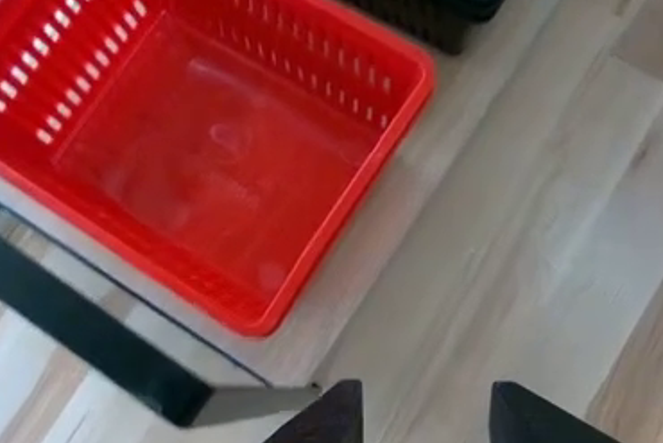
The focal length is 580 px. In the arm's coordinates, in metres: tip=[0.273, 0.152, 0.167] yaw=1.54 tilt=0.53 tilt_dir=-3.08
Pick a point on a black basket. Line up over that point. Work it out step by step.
Black basket: pixel (434, 8)
Where the gripper would land: (427, 411)
Offset right in the picture ≈ 0.006 m
Offset up in the picture ≈ 0.174 m
Picture right, in the arm's axes = (cos(yaw), sin(yaw)) = (cos(1.54), sin(1.54)) = (0.031, 1.000)
Picture up, in the arm's axes = (-sin(yaw), cos(yaw)) = (-1.000, 0.031)
Move = offset right · picture right + offset up · picture up = 0.006 · (0.031, 1.000) + 0.174 · (-1.000, 0.031) = (-0.174, 0.011) m
New position = tip + move = (0.273, 0.152) + (-0.174, 0.011) = (0.099, 0.163) m
Length of the move = √((-0.174)² + 0.011²) = 0.174 m
Lined up before the move (within 0.02 m)? 0.174 ≥ 0.02, so no
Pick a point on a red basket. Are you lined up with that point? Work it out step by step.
Red basket: pixel (190, 108)
Where the gripper would land: (427, 411)
Offset right in the picture ≈ -0.105 m
Offset up in the picture ≈ 0.136 m
Picture right, in the arm's axes = (cos(yaw), sin(yaw)) = (cos(1.54), sin(1.54)) = (0.031, 1.000)
Picture up, in the arm's axes = (-sin(yaw), cos(yaw)) = (-1.000, 0.031)
Move = offset right · picture right + offset up · picture up = -0.105 · (0.031, 1.000) + 0.136 · (-1.000, 0.031) = (-0.139, -0.101) m
New position = tip + move = (0.273, 0.152) + (-0.139, -0.101) = (0.134, 0.051) m
Length of the move = √((-0.139)² + (-0.101)²) = 0.172 m
Lined up (within 0.02 m)? 0.172 ≥ 0.02, so no
